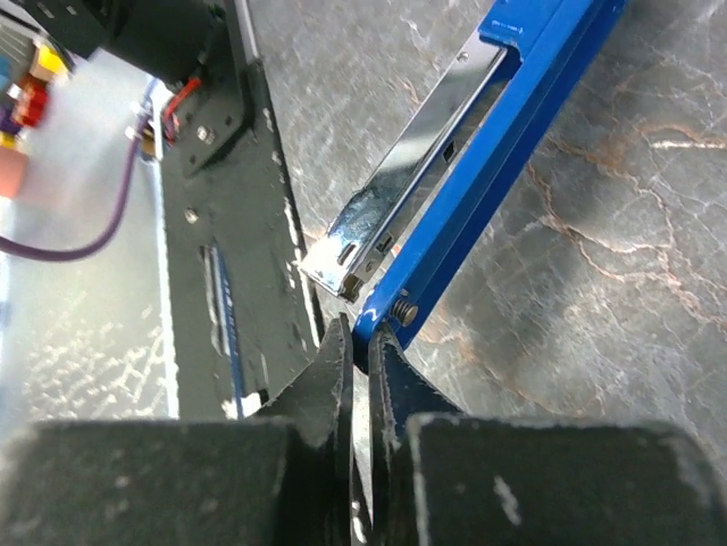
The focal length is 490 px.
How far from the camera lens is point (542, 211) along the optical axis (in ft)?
0.56

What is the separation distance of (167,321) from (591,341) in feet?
0.84

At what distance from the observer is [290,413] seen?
8.0 cm

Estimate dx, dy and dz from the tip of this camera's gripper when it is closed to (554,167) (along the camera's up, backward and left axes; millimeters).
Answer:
(54, -20, -67)

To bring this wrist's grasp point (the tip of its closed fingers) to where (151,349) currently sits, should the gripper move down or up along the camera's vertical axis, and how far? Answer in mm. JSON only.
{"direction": "down", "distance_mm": 33}

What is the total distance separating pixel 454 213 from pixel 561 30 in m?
0.06

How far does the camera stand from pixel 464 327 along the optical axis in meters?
0.18

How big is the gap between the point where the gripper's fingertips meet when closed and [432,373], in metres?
0.05

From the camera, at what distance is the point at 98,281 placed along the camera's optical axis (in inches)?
15.93

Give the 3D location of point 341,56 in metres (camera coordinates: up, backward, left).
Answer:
(0.116, -0.262, 0.012)

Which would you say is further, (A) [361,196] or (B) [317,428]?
(A) [361,196]

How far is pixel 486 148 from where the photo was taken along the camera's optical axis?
135 mm

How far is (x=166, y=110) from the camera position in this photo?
39.3cm

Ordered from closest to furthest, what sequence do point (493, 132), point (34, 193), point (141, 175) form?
1. point (493, 132)
2. point (141, 175)
3. point (34, 193)

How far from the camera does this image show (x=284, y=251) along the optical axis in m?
0.26

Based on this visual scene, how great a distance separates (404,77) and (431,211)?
0.388ft

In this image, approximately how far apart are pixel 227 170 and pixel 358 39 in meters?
0.11

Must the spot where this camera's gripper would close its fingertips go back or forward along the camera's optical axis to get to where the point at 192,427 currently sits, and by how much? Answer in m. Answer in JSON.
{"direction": "back", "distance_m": 0.116}

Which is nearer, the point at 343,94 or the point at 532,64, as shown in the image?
the point at 532,64

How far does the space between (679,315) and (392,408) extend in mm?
101

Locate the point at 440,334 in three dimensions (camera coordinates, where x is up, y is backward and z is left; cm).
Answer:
(-2.3, -18.6, -2.9)

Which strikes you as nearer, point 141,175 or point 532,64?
point 532,64

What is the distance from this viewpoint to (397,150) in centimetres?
15.8

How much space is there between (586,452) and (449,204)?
0.11 m

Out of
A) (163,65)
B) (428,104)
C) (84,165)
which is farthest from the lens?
(84,165)

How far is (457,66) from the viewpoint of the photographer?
159mm

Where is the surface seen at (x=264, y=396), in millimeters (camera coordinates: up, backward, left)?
(-61, -244, 49)
